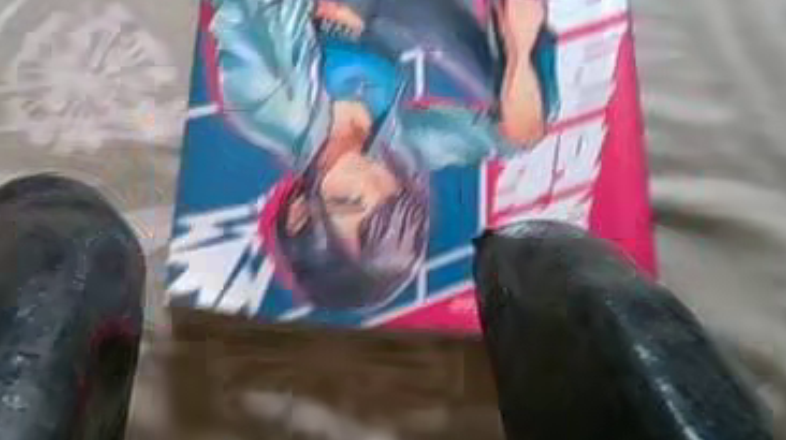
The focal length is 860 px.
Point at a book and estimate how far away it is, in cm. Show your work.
Position in the image: (413, 65)
Edges: (196, 43), (635, 78)
Size in pixels = sqrt((635 - 196)**2 + (78 - 43)**2) = 440 px
True size ~ 13.1 cm
Distance = focal length * true size / size in pixels = 860 * 13.1 / 440 = 25.6 cm
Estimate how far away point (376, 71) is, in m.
0.25
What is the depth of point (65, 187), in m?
0.09
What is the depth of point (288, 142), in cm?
24.6
